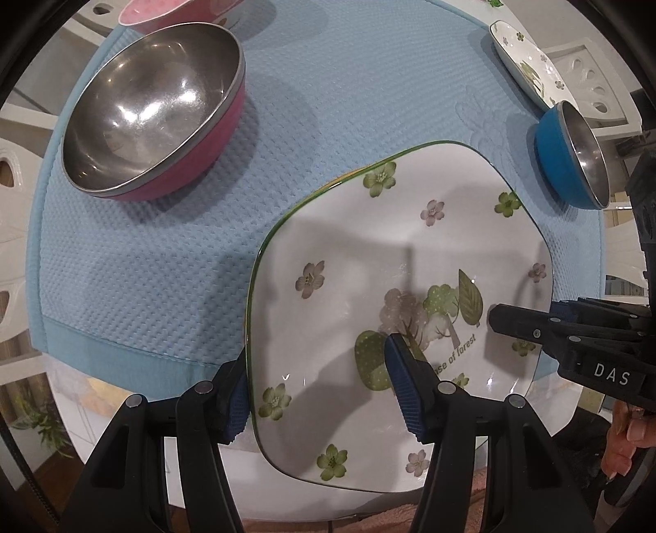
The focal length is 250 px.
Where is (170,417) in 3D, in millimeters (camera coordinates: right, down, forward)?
(-50, 47, 60)

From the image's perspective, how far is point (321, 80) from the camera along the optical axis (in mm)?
145

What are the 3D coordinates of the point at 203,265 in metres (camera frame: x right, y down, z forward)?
(-0.075, -0.005, 0.141)

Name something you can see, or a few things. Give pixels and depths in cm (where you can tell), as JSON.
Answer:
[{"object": "blue steel bowl", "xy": [574, 160]}, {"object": "blue mat", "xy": [143, 267], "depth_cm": 13.6}, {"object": "small floral plate", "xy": [525, 66]}]

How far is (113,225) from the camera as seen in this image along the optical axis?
0.132m

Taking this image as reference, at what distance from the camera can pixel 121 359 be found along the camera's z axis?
0.133 metres

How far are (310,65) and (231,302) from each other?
18.3cm

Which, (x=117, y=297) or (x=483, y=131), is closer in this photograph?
(x=117, y=297)

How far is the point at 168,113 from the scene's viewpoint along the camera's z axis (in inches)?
5.29

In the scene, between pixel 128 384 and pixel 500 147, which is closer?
pixel 128 384

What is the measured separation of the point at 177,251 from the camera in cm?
13.9

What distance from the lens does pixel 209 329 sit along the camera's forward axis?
14.2 cm

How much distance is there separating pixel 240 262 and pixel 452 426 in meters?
0.134

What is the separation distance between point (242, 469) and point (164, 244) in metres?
0.176

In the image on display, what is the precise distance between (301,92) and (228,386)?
0.182m

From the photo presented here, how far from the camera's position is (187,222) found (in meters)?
0.140

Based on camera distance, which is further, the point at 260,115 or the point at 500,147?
the point at 500,147

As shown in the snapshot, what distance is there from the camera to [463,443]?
4.7 centimetres
